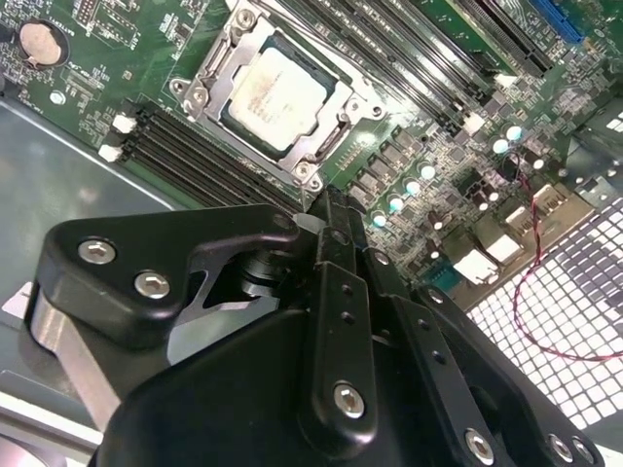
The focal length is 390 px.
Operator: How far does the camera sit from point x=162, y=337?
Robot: 7.0 cm.
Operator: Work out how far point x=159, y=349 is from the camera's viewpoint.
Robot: 7.1 cm.
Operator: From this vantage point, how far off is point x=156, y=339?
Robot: 6.9 cm.
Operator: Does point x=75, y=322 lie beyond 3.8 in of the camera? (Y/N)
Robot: N.
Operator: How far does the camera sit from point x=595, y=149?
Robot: 20.6 cm.
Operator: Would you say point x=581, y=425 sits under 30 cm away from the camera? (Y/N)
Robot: Y.
